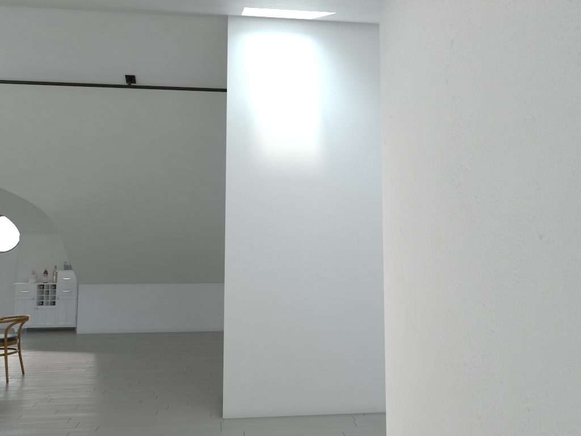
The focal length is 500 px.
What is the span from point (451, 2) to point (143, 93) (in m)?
5.52

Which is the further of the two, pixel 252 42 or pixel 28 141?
pixel 28 141

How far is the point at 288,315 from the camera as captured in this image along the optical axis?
4.75m

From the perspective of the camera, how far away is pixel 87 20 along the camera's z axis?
5.59 metres

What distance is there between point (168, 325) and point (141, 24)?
5816 millimetres

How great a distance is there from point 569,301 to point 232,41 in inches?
178

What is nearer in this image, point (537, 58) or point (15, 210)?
point (537, 58)

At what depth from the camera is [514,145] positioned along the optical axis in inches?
43.3

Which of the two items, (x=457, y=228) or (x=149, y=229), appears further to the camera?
(x=149, y=229)

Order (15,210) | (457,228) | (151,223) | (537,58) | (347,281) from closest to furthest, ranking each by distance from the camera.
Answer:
(537,58) → (457,228) → (347,281) → (151,223) → (15,210)

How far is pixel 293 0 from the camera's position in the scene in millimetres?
2743

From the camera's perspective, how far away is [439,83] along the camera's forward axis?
151 centimetres

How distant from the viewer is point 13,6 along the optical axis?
5418 millimetres

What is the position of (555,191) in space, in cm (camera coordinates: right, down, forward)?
(51, -2, 96)

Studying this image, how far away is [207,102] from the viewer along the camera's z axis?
6530mm

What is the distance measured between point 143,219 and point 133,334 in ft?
8.00

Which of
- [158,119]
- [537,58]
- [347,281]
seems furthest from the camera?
[158,119]

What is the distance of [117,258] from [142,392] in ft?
12.7

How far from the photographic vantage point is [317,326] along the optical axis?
4774mm

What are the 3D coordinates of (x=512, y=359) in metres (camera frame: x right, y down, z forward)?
(0.49, 0.34, 1.10)

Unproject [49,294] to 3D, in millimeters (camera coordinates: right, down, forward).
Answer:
(-4565, 1743, 9532)

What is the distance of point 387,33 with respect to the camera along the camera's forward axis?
202 cm

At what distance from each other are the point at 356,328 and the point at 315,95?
230cm
